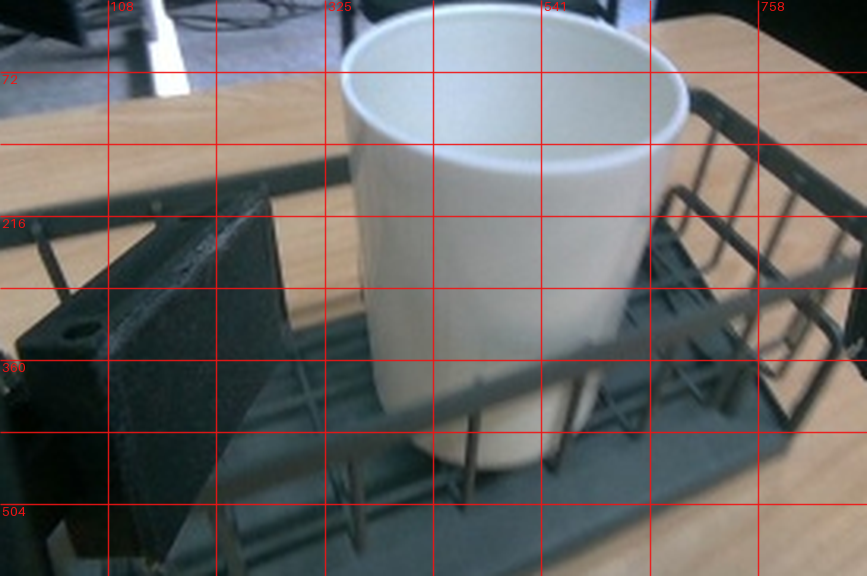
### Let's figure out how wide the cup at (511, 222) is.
63 millimetres

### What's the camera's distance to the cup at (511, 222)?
125 millimetres

